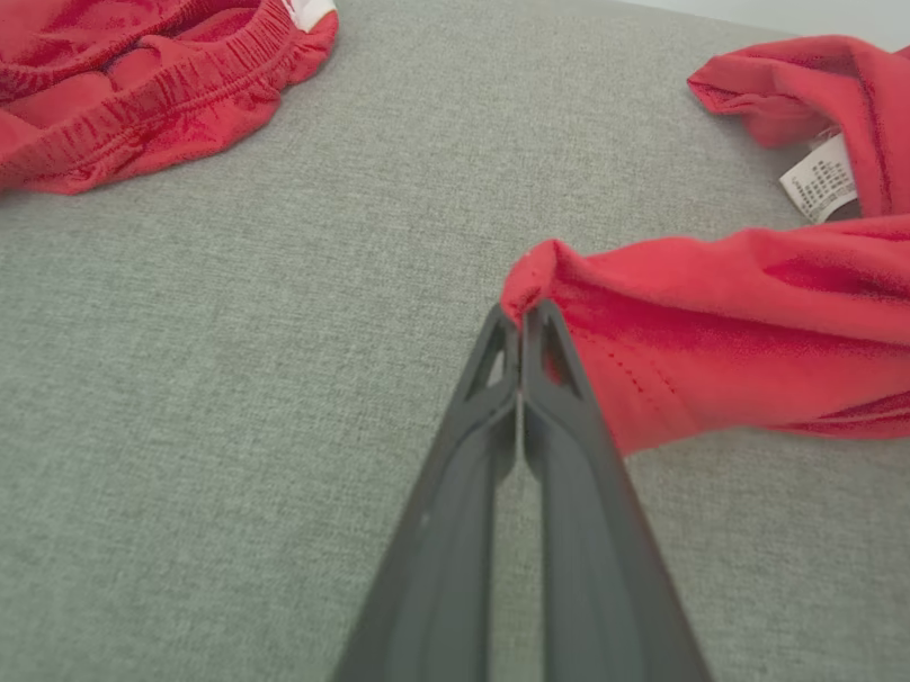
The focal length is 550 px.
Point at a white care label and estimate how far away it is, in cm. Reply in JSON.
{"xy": [817, 182], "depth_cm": 22.3}
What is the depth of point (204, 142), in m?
0.21
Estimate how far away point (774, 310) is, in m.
0.12
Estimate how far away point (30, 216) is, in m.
0.19
